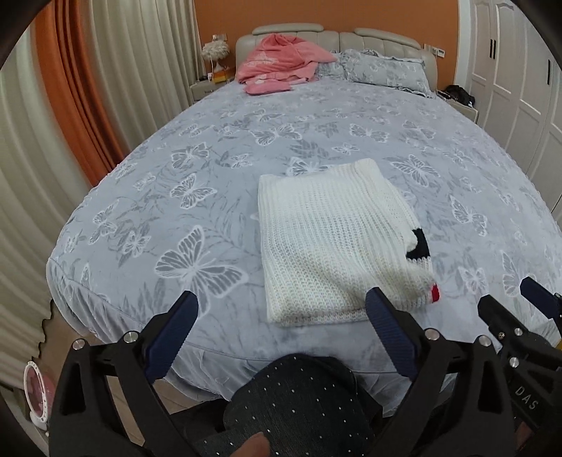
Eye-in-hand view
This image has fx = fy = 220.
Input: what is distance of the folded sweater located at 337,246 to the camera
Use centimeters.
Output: About 24.6 cm
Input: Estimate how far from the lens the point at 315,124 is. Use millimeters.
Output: About 641 mm
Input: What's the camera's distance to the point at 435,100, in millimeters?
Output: About 1023 mm
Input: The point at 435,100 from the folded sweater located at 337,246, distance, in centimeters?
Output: About 158.1 cm
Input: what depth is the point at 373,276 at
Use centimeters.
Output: About 22.3 cm
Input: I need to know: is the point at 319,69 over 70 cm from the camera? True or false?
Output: True
